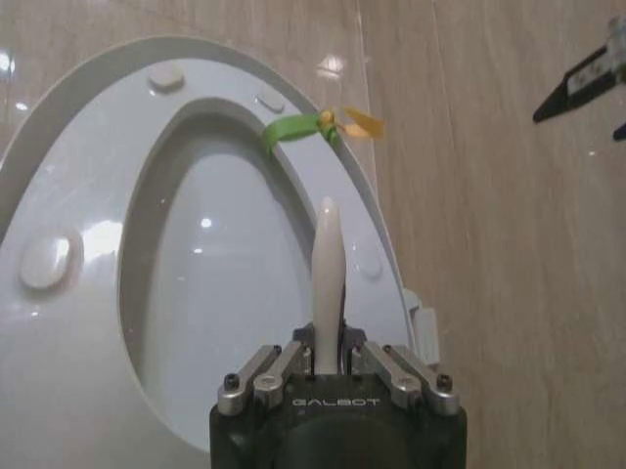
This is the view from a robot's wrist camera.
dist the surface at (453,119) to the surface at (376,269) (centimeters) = 43.2
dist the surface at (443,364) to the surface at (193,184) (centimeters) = 54.4
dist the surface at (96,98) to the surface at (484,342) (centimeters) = 63.4
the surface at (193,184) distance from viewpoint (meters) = 0.392
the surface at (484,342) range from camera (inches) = 22.3
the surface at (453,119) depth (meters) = 0.666
